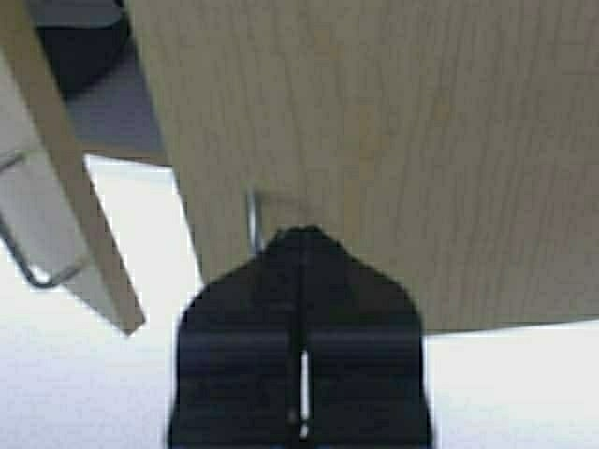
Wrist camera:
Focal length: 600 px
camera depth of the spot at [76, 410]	682 millimeters
